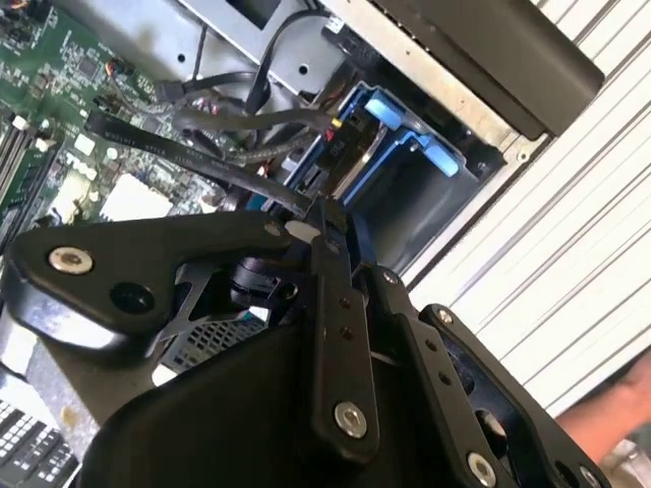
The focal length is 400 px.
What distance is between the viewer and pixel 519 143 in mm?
158

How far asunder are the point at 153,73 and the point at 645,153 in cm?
39.1

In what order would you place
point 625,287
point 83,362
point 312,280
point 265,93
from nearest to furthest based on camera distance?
point 83,362 < point 312,280 < point 265,93 < point 625,287

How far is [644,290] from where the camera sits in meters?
0.356

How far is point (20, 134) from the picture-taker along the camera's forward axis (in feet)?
0.992

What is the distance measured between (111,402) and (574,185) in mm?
366

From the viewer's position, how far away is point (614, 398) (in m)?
0.532

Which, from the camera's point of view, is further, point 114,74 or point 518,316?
point 518,316

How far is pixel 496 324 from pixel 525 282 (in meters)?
0.048

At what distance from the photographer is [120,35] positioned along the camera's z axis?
29.8 centimetres

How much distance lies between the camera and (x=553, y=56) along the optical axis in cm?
14.7

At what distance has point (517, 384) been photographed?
0.099 m

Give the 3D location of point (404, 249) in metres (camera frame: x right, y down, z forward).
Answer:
(0.043, 0.003, 0.214)

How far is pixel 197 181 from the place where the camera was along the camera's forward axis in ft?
1.053

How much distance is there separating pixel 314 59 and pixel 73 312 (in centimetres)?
19.2

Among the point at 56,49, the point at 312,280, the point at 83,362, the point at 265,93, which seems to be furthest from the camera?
the point at 56,49

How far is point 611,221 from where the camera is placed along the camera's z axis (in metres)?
0.336

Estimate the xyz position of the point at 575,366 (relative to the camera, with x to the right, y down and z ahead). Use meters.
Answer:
(0.245, 0.121, 0.389)

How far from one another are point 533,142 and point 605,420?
0.536m

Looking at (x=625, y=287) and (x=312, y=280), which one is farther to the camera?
(x=625, y=287)

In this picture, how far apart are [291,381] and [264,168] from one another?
0.173 meters

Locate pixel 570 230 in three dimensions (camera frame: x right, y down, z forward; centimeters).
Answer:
(21.0, -1.1, 34.1)

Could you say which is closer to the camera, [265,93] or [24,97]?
[265,93]
